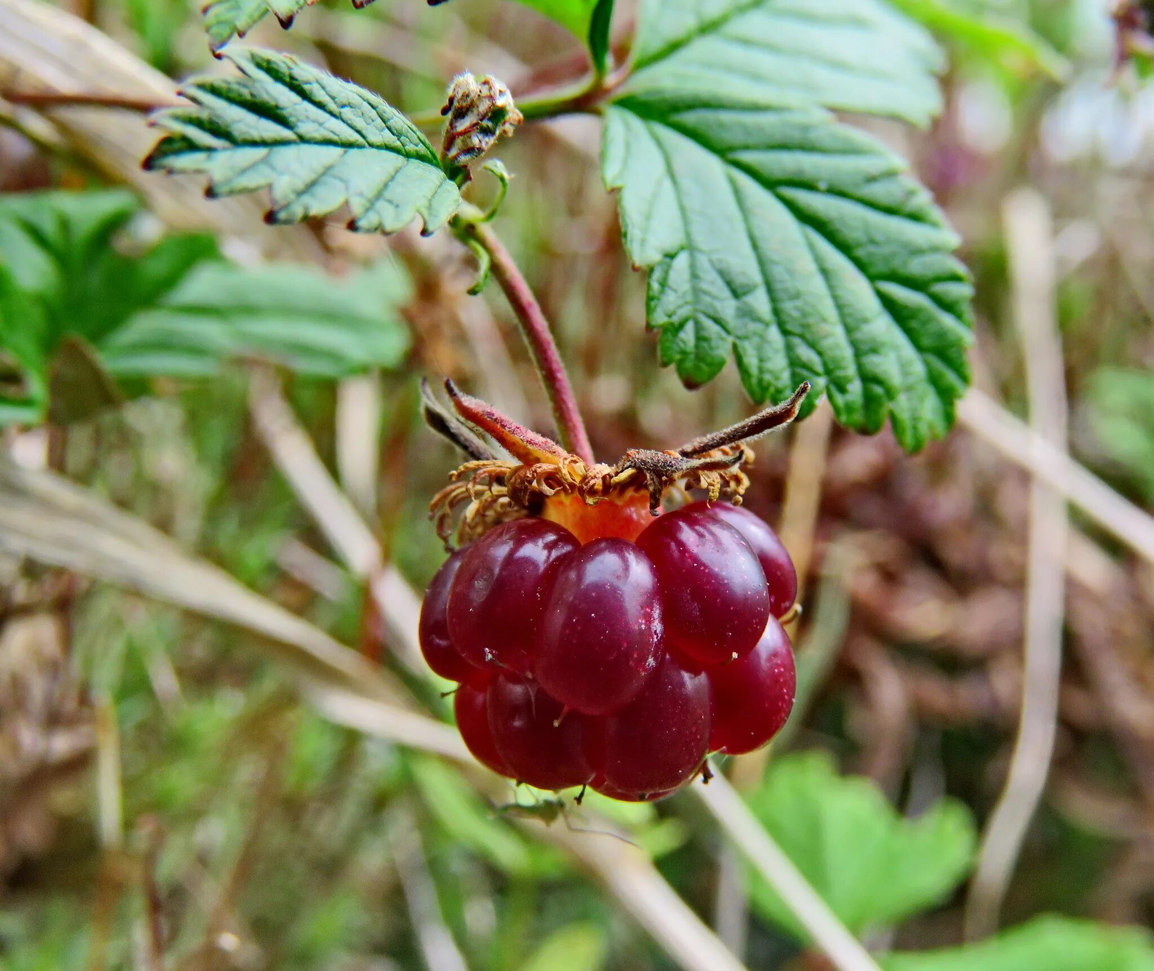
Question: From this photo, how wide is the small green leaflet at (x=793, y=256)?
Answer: 1.1 centimetres

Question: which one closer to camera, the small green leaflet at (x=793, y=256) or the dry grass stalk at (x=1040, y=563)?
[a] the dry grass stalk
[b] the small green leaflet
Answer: [b] the small green leaflet

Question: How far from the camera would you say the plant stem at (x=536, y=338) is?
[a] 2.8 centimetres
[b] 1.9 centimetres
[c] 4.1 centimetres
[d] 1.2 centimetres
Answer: [c] 4.1 centimetres

